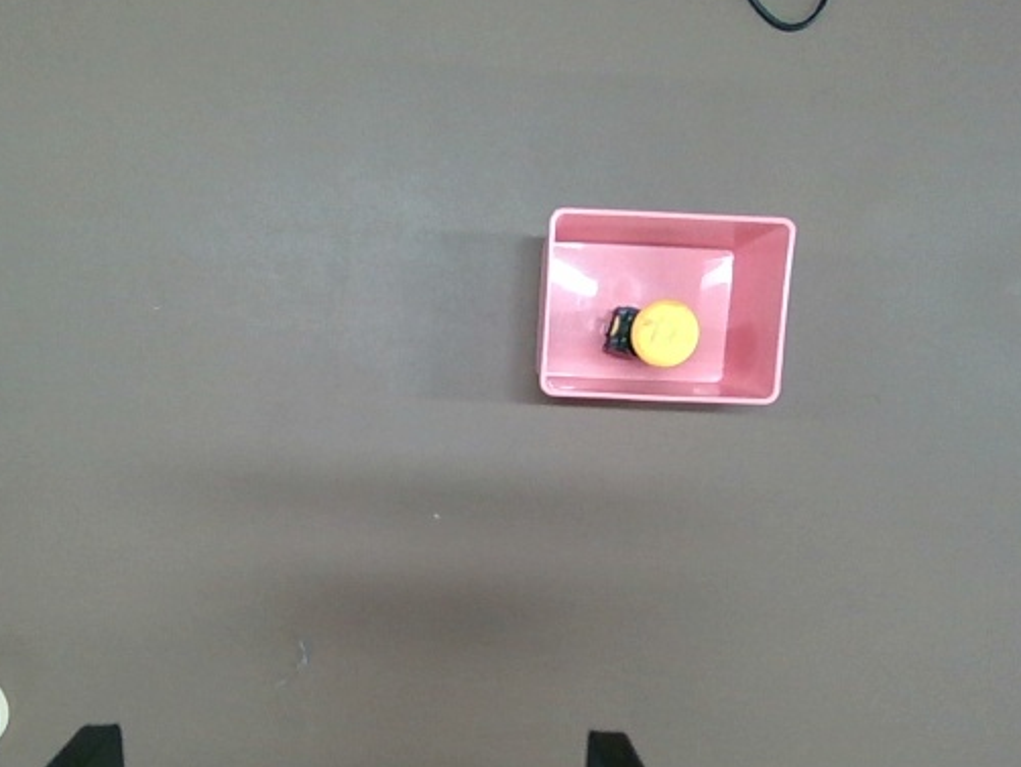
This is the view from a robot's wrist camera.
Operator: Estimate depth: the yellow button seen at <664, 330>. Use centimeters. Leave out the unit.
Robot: 44.9
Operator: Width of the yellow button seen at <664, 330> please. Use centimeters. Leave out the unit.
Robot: 3.8
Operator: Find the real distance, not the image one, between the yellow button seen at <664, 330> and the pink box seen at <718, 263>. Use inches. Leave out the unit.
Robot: 4.5
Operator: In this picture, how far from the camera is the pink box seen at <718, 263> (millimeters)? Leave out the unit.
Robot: 526
